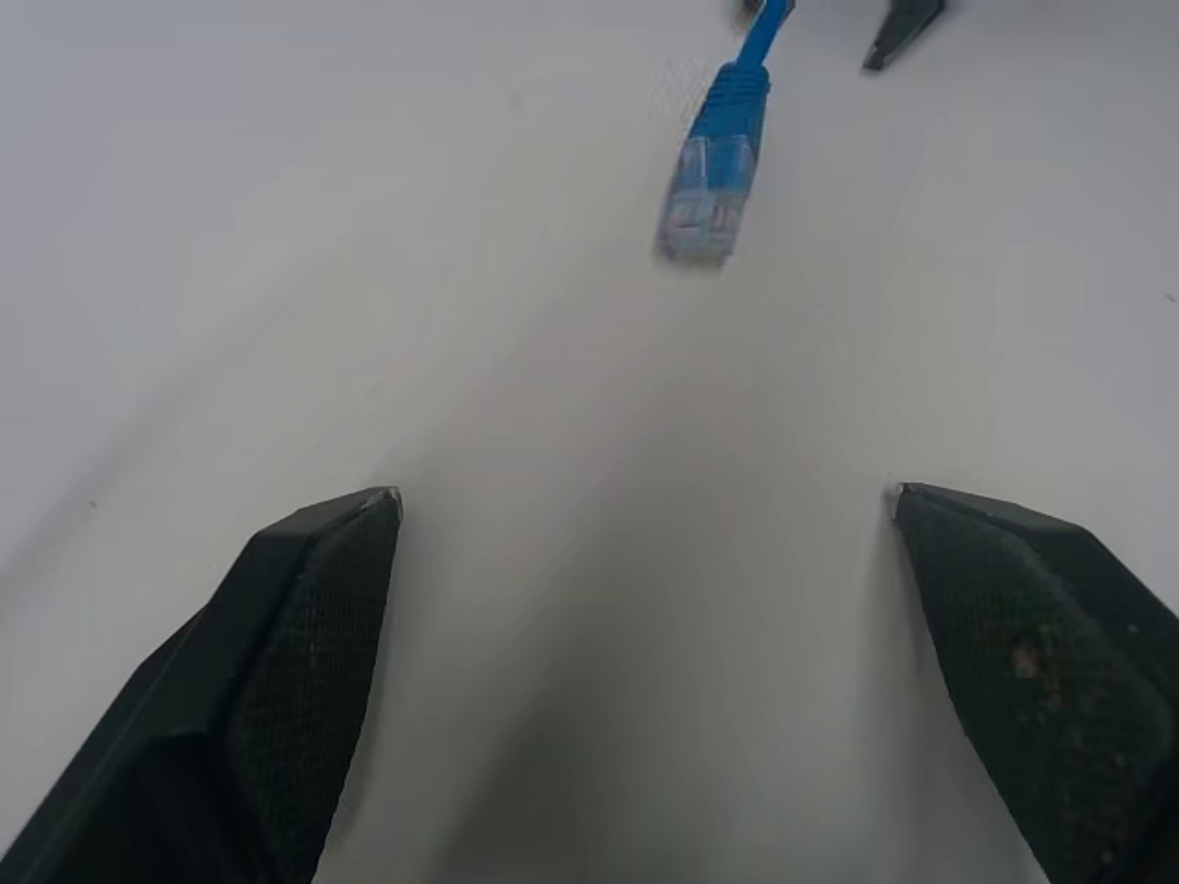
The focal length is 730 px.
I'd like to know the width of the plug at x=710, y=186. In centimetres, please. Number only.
1.3
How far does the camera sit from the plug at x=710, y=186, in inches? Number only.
4.8
